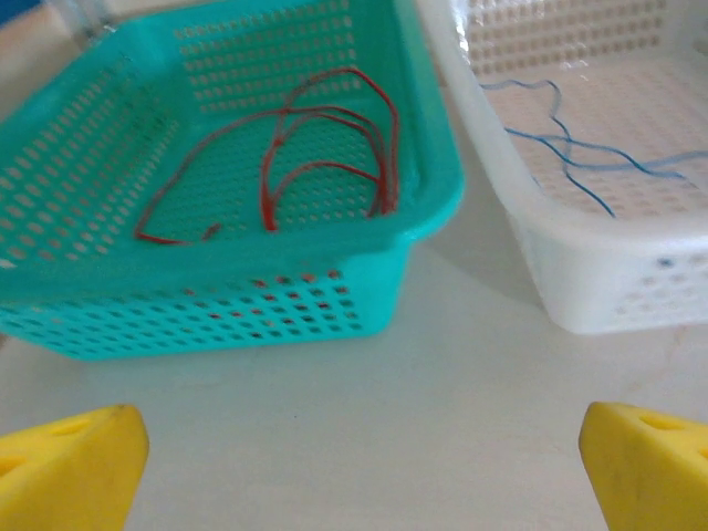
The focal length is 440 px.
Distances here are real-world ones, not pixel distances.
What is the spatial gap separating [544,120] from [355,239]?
0.921ft

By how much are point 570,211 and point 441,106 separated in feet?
0.273

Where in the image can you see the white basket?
(620, 288)

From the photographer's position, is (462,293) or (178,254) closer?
(178,254)

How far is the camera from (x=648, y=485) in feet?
0.242

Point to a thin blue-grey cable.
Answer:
[564, 155]

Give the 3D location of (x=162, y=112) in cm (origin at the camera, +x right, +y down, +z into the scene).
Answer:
(-18.3, -14.5, 41.0)

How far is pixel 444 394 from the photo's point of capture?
0.682ft

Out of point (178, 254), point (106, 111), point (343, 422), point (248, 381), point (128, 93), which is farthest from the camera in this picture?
point (128, 93)

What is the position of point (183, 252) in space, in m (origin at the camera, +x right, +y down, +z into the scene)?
(-0.059, -0.004, 0.148)

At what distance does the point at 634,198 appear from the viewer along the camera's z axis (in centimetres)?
27.0

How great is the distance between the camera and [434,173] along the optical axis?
155 millimetres

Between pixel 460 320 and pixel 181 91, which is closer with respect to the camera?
pixel 460 320

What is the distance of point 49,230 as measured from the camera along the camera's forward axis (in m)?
0.269

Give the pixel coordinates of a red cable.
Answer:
[352,169]

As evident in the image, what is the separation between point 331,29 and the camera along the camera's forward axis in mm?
393

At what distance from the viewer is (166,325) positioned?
7.99 inches

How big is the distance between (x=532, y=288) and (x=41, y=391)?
0.943 ft

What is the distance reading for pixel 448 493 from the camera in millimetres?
178

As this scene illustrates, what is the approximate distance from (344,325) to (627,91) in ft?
1.058
